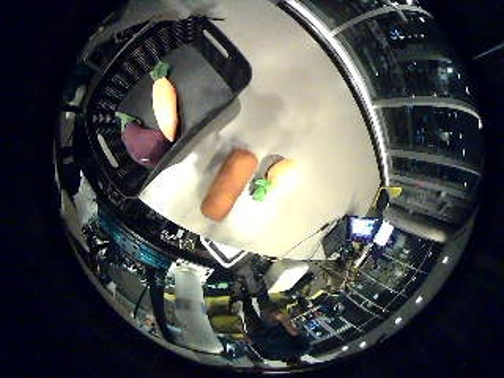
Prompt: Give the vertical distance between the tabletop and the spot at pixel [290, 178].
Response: 0.084 metres

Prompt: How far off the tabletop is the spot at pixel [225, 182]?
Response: 0.072 metres

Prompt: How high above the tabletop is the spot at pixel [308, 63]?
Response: 0.000 metres

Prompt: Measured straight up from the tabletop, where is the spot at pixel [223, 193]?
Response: 0.077 metres

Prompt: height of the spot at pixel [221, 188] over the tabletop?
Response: 0.072 metres

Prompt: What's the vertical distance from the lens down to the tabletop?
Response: 0.348 metres

